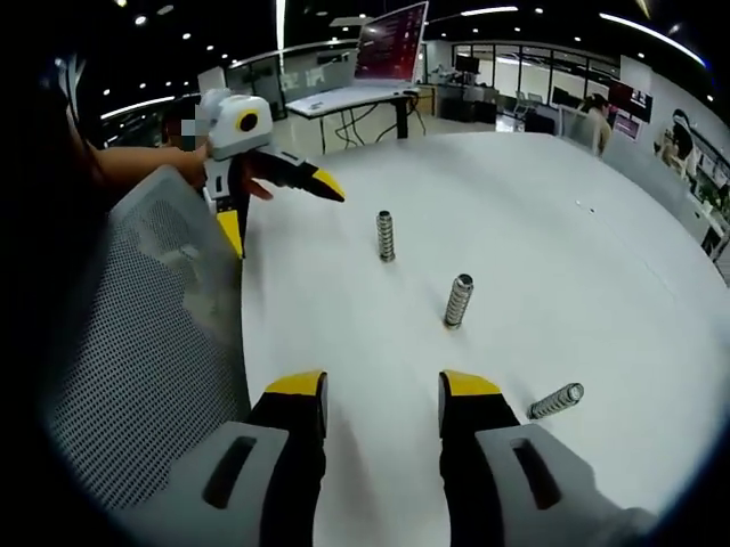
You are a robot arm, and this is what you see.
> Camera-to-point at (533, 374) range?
Roughly 6.1 inches
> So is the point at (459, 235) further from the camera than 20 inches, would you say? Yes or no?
No
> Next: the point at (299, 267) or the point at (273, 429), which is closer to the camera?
The point at (273, 429)
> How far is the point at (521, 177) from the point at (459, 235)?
Roughly 11.0 inches
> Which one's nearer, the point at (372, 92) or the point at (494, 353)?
The point at (494, 353)
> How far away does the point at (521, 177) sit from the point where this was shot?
Roughly 16.2 inches
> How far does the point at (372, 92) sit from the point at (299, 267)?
Roughly 17.7 inches
